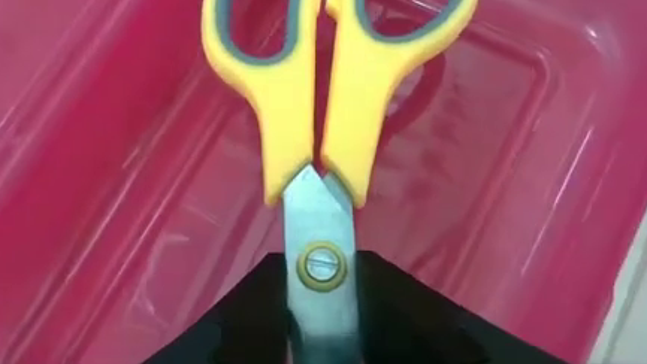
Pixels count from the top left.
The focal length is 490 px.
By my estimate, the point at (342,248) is 9.7cm from the camera.
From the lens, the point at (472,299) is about 15.6cm away.
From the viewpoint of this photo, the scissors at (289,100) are 10.4cm away.
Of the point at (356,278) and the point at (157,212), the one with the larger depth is the point at (157,212).
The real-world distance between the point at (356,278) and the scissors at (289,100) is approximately 4.0cm.
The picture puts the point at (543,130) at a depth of 17.1cm.
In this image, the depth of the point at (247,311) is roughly 7.4cm.
